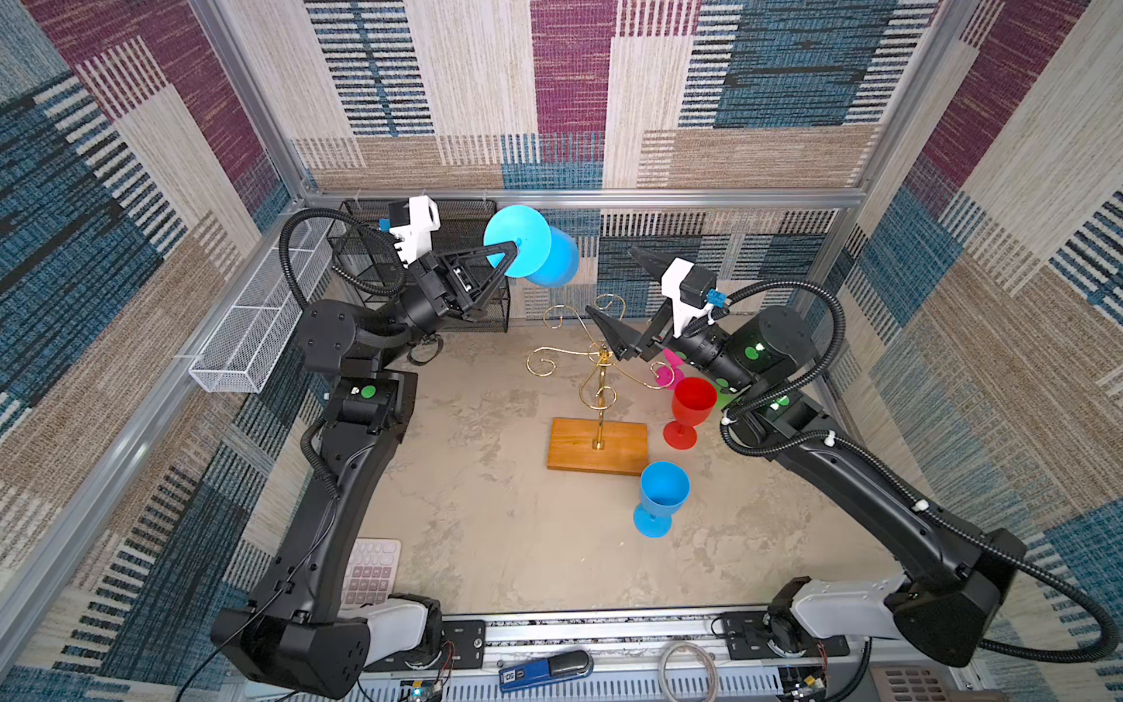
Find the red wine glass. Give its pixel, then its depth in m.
(692, 405), 0.854 m
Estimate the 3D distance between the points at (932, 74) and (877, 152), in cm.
14.5
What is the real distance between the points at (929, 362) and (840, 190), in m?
0.411
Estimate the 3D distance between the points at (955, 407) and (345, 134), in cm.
121.3
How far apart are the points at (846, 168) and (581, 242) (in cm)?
58.6
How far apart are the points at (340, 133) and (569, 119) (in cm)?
44.4
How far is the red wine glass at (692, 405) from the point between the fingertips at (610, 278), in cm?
40.7
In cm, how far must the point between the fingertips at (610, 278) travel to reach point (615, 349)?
8.7
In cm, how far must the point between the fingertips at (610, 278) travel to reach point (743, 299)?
16.5
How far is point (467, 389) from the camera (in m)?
1.100
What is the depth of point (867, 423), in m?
1.001
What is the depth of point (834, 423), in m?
0.486
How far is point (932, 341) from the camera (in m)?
0.803
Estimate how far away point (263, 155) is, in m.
0.848
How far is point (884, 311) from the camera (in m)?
0.921
